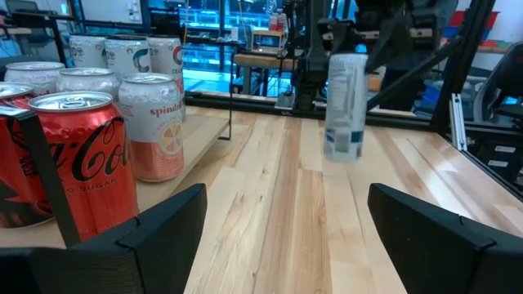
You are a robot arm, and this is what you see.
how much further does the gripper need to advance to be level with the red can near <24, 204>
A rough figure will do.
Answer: 10 cm
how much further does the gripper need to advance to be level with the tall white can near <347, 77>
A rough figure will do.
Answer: 26 cm
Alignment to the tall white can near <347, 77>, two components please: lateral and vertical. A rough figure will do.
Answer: 10 cm right, 3 cm up
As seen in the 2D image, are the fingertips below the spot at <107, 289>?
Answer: no
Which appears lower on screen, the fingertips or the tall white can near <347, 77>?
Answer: the fingertips
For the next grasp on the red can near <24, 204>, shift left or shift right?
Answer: left
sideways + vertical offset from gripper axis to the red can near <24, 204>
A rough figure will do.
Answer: 22 cm left, 7 cm down
